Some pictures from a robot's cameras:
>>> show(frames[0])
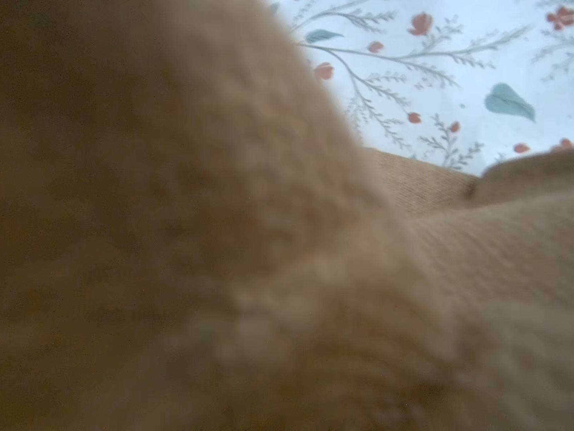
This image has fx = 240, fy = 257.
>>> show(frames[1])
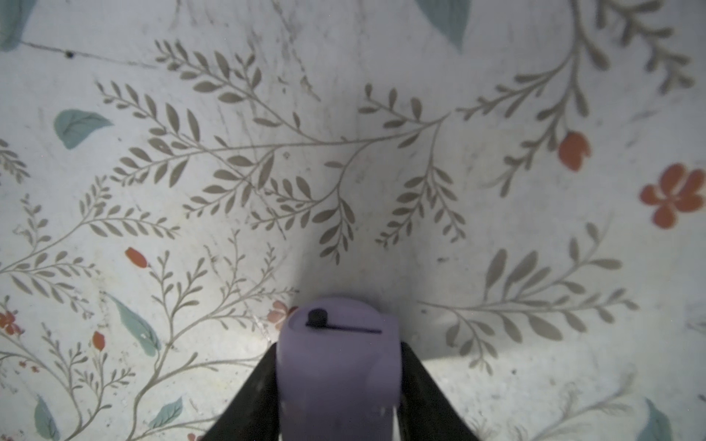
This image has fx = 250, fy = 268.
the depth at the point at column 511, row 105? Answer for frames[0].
17.0 centimetres

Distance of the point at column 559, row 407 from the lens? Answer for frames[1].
9.5 centimetres

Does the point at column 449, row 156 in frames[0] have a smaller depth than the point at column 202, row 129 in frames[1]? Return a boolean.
False

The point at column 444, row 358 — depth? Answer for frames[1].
9.5 centimetres

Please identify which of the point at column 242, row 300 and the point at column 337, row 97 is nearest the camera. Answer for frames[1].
The point at column 337, row 97

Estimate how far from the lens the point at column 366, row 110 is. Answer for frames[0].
19.2 centimetres

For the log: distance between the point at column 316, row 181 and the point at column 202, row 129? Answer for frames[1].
4.1 centimetres

